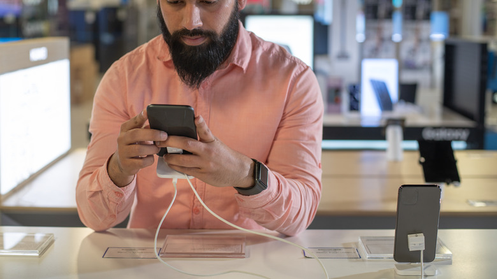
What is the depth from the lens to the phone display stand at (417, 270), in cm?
119.6
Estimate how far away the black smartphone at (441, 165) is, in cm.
187.2
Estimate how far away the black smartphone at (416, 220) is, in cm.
118.3
